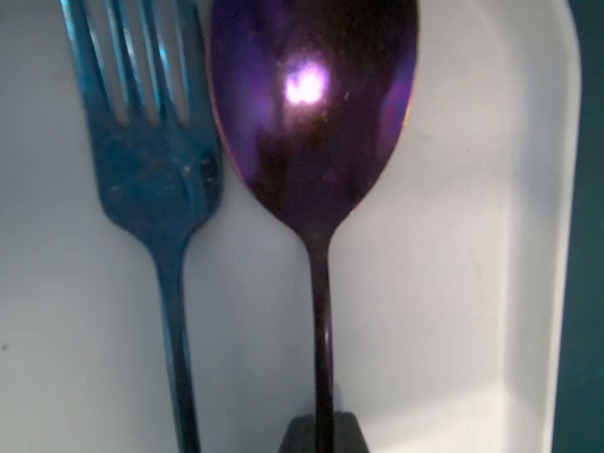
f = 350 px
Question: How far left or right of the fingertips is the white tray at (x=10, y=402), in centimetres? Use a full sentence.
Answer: The lateral offset of the white tray at (x=10, y=402) from the gripper fingertips is 7.0 centimetres to the left.

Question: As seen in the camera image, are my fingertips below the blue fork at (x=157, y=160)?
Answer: Yes.

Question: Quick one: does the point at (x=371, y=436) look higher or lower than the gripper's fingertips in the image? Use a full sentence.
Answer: In the image, the point at (x=371, y=436) appears lower than the gripper's fingertips.

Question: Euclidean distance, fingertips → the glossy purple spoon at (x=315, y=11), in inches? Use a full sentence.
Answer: The gap from the gripper tips to the glossy purple spoon at (x=315, y=11) is around 3.6 inches.

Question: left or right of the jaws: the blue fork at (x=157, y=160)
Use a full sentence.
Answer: In this image, the blue fork at (x=157, y=160) sits on the gripper's left.

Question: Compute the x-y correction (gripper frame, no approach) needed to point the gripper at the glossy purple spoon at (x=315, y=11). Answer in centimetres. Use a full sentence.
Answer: It's 0.2 centimetres to the left and 9.0 centimetres up in the gripper's frame.

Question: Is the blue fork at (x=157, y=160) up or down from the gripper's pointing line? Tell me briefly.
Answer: It's up in the gripper's frame.

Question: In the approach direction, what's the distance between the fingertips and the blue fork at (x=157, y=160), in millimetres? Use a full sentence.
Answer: The approach-axis offset between the TCP and the blue fork at (x=157, y=160) is 5 millimetres.

